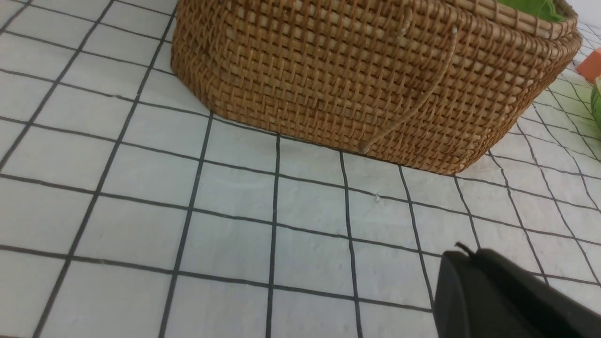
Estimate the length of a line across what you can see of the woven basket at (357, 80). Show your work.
Real size ≈ 24.1 cm
Edge pixels: (188, 87), (546, 87)
Apparent size = 546 − 188 = 358 px
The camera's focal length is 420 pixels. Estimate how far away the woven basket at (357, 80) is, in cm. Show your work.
Distance = focal length × real size ÷ apparent size = 420 × 24.1 ÷ 358 = 28.3 cm
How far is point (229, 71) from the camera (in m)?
0.26
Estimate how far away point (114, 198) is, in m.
0.23
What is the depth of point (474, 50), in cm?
25.1
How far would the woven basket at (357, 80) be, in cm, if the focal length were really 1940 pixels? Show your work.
Distance = focal length × real size ÷ apparent size = 1940 × 24.1 ÷ 358 = 130.6 cm
